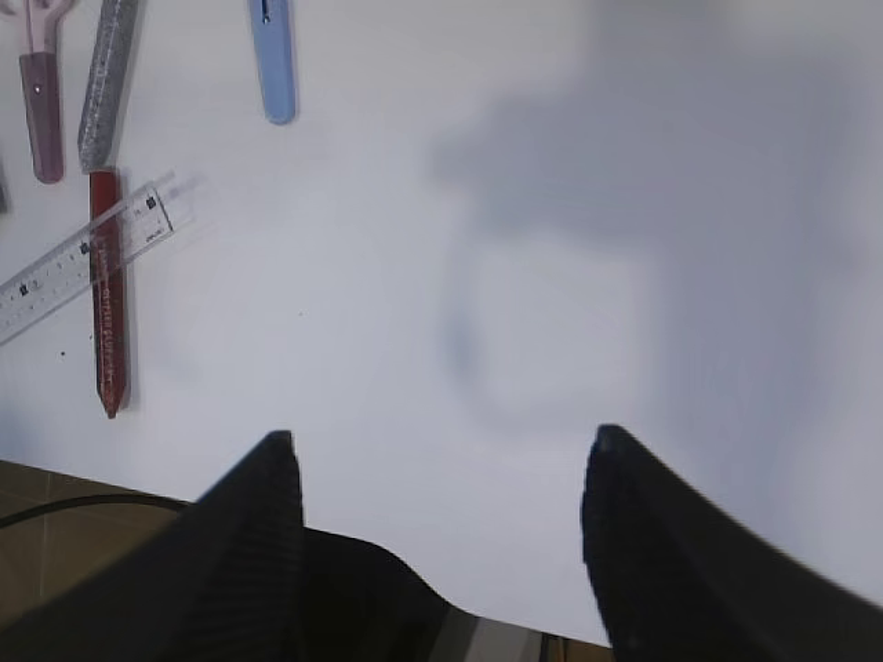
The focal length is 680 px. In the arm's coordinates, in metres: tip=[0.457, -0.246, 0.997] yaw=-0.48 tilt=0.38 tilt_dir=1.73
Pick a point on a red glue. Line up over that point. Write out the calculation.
Red glue: at (106, 287)
Spot straight below the gripper: (530, 307)
Offset right in the image ≈ -0.221 m
Offset up in the image ≈ 0.004 m
Image right, in the arm's axes = (cos(yaw), sin(yaw)) = (cos(-0.48), sin(-0.48)) = (0.887, -0.462)
Image up, in the arm's axes = (-sin(yaw), cos(yaw)) = (0.462, 0.887)
Move = offset right × image right + offset up × image up = -0.221 × (0.887, -0.462) + 0.004 × (0.462, 0.887) = (-0.194, 0.106) m
New position = tip + move = (0.457, -0.246) + (-0.194, 0.106) = (0.263, -0.140) m
Distance to move = √((-0.194)² + 0.106²) = 0.221 m
Lined up before the move (within 0.02 m)? 0.221 ≥ 0.02, so no
